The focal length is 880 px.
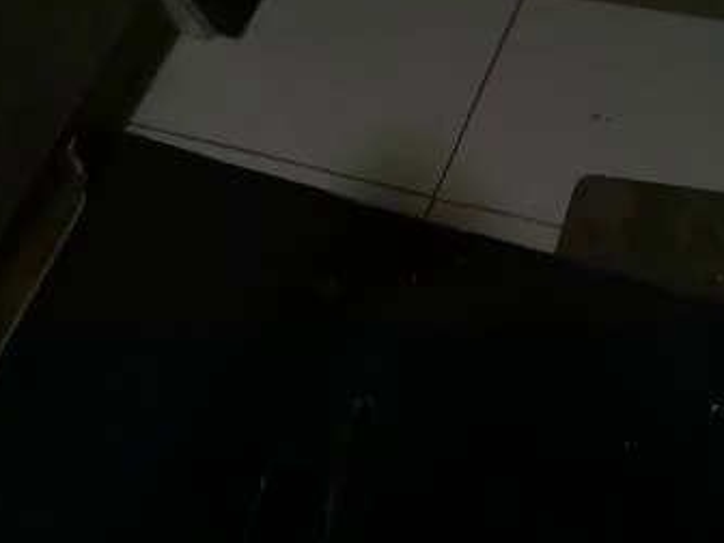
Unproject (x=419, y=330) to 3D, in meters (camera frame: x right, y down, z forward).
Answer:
(0.056, 0.055, 0.820)

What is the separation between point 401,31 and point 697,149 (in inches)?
14.12

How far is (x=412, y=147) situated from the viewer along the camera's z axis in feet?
3.000

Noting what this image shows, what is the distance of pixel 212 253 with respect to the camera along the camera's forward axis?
0.928 meters

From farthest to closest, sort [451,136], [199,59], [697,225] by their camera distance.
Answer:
[199,59] → [451,136] → [697,225]

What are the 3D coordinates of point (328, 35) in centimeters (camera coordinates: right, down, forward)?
(-3.4, -26.8, 101.0)

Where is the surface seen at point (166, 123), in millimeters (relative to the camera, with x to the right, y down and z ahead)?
(-215, -166, 1020)

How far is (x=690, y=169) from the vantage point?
0.807 m

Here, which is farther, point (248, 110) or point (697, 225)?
point (248, 110)

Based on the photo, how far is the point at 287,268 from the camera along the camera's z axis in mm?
894

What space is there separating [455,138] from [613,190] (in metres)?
0.175

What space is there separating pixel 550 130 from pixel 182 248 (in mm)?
402

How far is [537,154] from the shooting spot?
0.867 meters

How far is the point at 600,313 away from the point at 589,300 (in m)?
0.017

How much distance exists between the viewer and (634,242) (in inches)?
31.18

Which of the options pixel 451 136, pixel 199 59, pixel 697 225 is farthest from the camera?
pixel 199 59

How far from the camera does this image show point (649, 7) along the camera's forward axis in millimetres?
905

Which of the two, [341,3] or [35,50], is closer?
[35,50]

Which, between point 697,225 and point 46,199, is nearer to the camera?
point 697,225

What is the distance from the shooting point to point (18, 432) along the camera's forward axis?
0.917 meters

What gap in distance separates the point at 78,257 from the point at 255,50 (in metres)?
0.304

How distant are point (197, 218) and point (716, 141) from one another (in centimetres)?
53.7

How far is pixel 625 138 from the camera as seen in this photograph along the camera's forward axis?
0.843 metres
